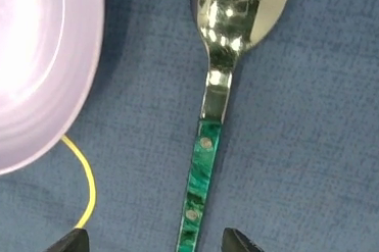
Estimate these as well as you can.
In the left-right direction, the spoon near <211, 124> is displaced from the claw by 2.7cm to the right.
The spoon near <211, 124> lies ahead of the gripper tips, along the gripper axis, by 7.1cm.
